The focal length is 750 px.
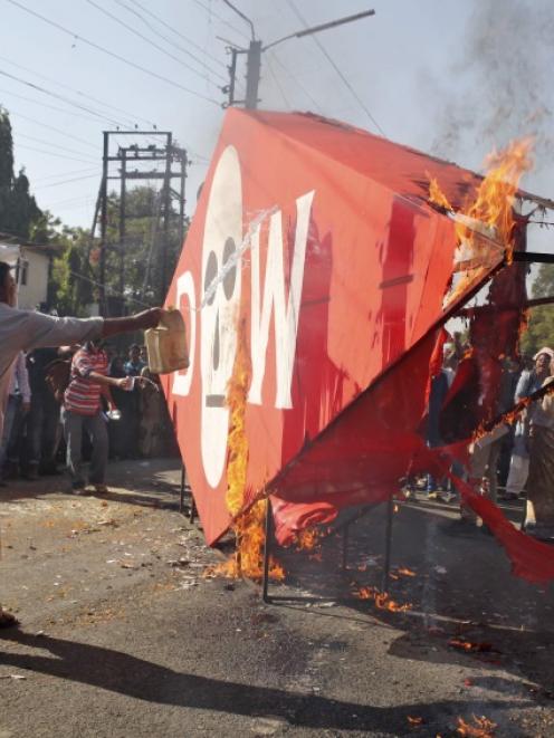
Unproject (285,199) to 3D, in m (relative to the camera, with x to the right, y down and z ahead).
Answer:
(0.05, -1.11, 4.93)

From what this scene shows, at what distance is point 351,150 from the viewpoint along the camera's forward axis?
4.72 m

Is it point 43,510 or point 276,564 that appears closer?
point 276,564

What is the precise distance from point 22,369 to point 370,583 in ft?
17.5

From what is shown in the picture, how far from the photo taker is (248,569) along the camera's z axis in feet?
18.5

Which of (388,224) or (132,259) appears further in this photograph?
(132,259)

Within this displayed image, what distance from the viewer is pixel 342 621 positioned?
476 centimetres

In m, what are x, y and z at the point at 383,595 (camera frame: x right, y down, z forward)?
(0.75, 1.59, 5.28)

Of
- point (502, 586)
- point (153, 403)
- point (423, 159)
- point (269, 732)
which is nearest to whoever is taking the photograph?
point (269, 732)

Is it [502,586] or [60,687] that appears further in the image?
[502,586]

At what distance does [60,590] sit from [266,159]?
10.8ft

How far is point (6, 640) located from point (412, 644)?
2320 millimetres

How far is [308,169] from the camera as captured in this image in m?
4.64

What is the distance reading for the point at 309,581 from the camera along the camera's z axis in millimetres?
5621

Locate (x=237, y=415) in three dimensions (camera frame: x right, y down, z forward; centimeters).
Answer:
(-29, 34, 546)

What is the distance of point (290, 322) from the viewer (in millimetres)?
4672

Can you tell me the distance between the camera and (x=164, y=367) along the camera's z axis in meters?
5.07

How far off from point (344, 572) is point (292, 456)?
6.20 feet

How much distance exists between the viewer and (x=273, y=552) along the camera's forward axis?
6.23 metres

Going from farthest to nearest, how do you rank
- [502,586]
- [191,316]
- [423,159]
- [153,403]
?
[153,403] > [191,316] > [502,586] > [423,159]

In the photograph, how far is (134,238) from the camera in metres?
49.9

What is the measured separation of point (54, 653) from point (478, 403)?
2.74 metres

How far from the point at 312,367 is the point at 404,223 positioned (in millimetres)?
1062
